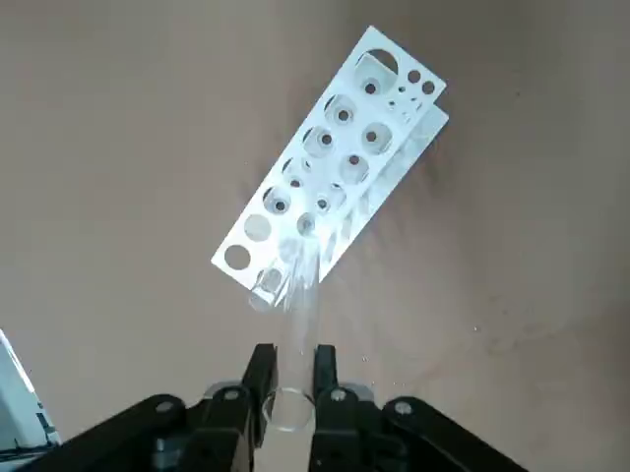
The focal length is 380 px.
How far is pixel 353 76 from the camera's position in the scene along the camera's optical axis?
0.28m

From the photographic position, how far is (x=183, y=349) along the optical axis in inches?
18.44

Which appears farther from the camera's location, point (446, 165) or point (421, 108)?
point (446, 165)

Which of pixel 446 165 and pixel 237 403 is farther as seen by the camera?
pixel 446 165

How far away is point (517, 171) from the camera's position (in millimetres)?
372

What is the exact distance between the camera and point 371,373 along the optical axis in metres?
0.45

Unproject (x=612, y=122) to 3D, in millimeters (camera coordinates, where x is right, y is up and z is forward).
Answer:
(275, 111, 352)

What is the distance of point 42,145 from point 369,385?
45.9cm

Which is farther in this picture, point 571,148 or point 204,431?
point 571,148

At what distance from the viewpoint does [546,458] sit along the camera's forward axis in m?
0.46

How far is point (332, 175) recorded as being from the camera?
0.29 metres

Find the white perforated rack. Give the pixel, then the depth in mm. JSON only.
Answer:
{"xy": [331, 162], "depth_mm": 292}

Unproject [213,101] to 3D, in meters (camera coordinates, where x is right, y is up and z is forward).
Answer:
(-0.104, 0.141, 0.383)

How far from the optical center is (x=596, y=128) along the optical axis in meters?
0.35

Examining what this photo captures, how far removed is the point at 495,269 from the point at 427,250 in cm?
7.5

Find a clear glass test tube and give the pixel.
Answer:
(294,305)

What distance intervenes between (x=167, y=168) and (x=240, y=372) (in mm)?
255

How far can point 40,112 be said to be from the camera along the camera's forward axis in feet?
1.33

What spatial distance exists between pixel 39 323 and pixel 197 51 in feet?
1.27
